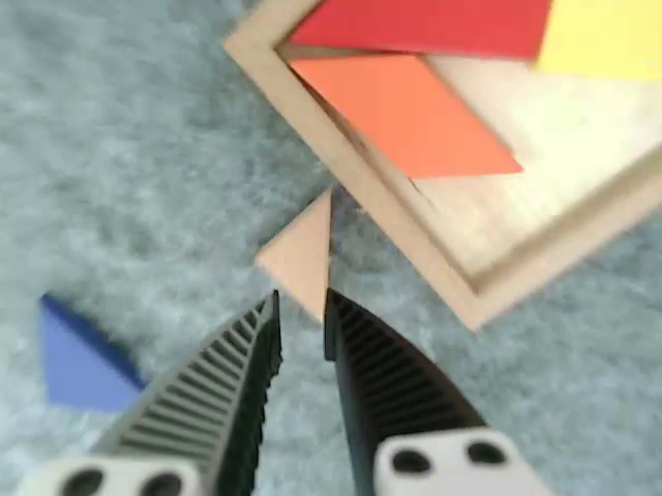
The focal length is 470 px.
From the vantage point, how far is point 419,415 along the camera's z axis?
8.6 centimetres

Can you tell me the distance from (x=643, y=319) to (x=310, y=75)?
14.9 cm

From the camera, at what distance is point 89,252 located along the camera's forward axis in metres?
0.16

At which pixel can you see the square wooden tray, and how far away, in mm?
[414,222], 153 mm

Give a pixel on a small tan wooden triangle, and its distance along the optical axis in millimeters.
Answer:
(299, 256), 149 millimeters

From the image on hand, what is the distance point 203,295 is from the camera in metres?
0.17

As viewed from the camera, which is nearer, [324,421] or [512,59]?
[512,59]

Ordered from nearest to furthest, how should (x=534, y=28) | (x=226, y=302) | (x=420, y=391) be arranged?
(x=420, y=391) → (x=534, y=28) → (x=226, y=302)

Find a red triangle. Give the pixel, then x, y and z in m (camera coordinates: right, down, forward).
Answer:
(434, 22), at (0.028, -0.060, 0.124)

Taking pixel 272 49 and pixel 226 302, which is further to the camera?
pixel 226 302

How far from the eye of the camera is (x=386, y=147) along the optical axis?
138mm

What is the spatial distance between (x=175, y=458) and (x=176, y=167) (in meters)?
0.10

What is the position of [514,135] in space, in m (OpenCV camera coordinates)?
(0.057, -0.035, 0.144)

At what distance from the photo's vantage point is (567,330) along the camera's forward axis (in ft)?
0.57

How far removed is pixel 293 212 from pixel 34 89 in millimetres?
86

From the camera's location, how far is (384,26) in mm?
125

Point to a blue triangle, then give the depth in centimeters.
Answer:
(71,357), 16.4 centimeters

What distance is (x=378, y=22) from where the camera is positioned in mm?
124

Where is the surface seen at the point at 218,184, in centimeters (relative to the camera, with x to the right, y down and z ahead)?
(-3.6, -2.1, 15.2)

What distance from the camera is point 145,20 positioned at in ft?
0.43

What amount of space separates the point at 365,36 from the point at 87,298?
0.13 meters
